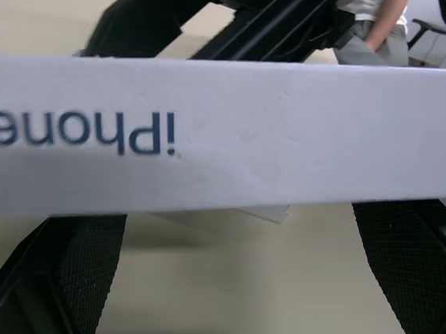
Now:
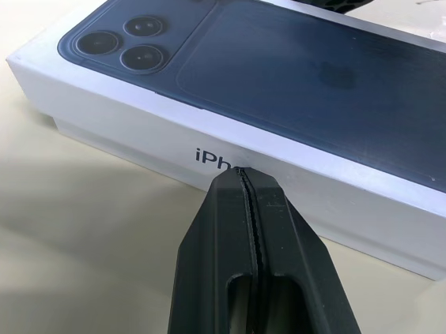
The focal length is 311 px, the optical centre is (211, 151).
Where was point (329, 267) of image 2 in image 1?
on the gripper
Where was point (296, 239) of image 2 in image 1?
on the gripper
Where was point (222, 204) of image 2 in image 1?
on the gripper
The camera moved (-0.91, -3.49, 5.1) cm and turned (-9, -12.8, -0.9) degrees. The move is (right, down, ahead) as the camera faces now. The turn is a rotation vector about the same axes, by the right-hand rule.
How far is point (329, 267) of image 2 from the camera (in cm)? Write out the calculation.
Same point in image 1: it moves with the camera, so can't triangulate
Estimated depth: about 6.1 cm
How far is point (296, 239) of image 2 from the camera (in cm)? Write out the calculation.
Same point in image 1: it moves with the camera, so can't triangulate
Estimated depth: about 6.3 cm
